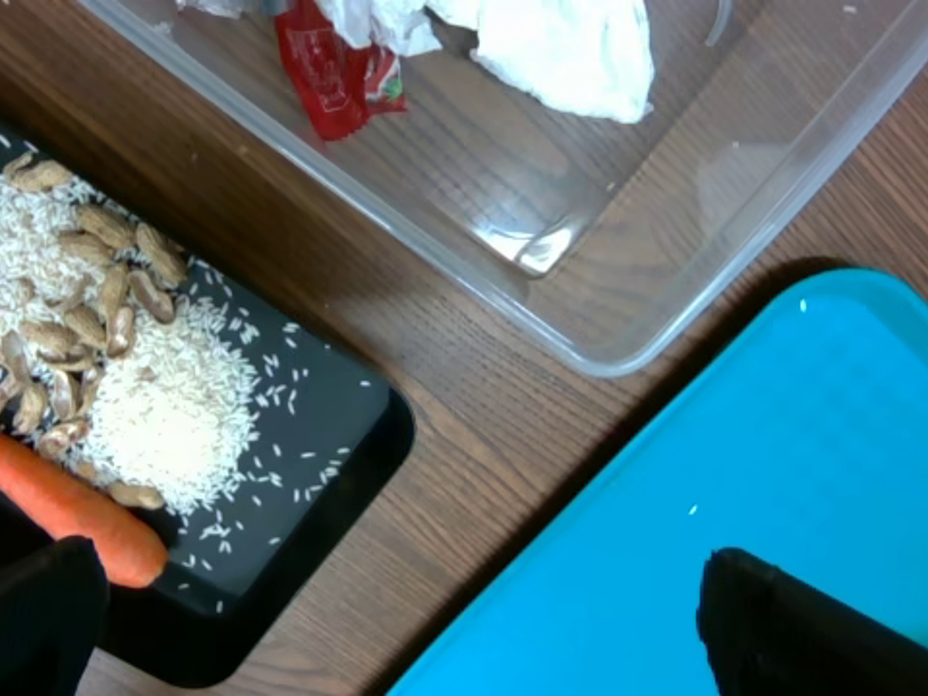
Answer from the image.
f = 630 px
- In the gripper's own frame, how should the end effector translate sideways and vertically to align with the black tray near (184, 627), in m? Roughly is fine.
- Shift 0.11 m left and 0.20 m down.
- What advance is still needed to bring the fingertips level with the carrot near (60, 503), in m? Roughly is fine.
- I'd say 0.16 m.
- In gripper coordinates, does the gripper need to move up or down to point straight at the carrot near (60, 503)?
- Move down.
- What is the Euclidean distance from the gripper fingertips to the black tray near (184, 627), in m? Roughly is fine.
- It's 0.28 m.
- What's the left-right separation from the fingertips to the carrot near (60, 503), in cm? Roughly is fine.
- For the carrot near (60, 503): 16 cm left.
